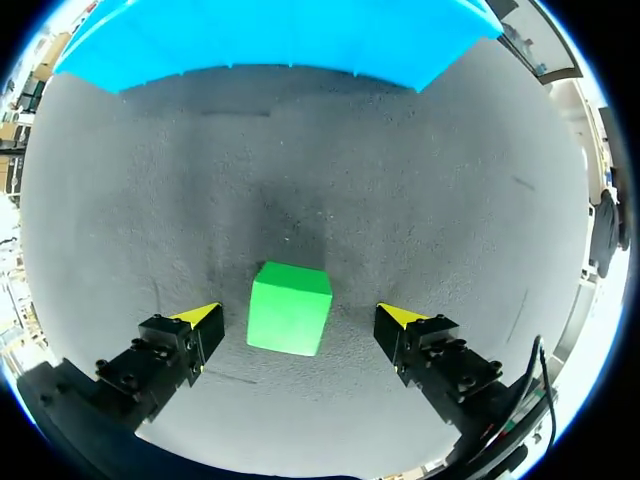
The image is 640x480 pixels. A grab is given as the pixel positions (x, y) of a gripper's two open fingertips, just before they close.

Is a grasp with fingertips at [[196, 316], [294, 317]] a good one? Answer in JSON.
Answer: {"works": false, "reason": "finger_hits_object"}

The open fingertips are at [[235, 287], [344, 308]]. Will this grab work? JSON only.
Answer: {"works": true}

